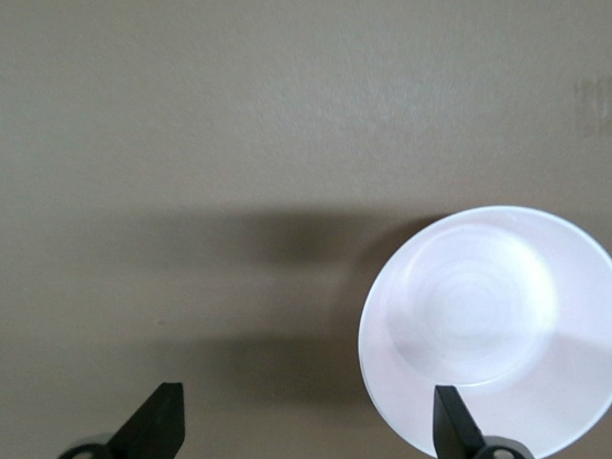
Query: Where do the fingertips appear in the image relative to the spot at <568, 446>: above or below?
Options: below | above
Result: above
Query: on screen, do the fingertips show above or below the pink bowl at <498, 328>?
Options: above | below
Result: below
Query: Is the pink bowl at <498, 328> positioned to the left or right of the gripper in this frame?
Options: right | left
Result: right
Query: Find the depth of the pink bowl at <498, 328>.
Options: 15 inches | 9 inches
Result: 9 inches
